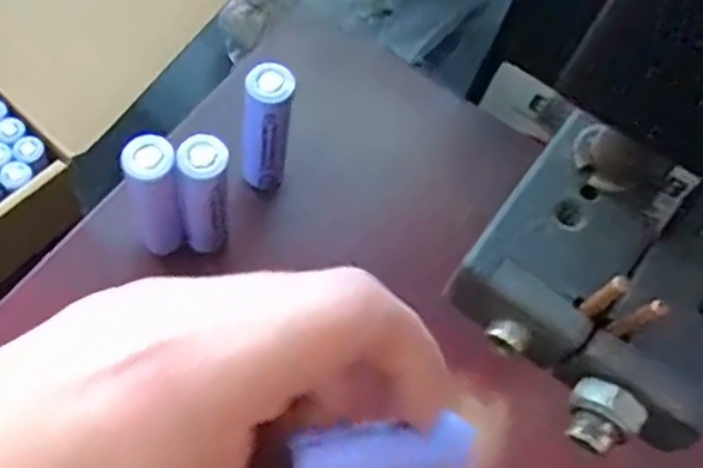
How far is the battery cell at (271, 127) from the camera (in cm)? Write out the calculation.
Edge pixels: (271, 62), (263, 192)
Physical size ≈ 4.1 cm
Size in the image = √((271 − 263)² + (192 − 62)²) = 130 px
Focal length ≈ 750 px
Depth = focal length × physical size / size in the image = 750 × 4.1 / 130 = 23.7 cm
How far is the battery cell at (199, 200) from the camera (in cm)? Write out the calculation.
Edge pixels: (202, 133), (202, 253)
Physical size ≈ 3.6 cm
Size in the image = 253 − 133 = 120 px
Depth = focal length × physical size / size in the image = 750 × 3.6 / 120 = 22.5 cm
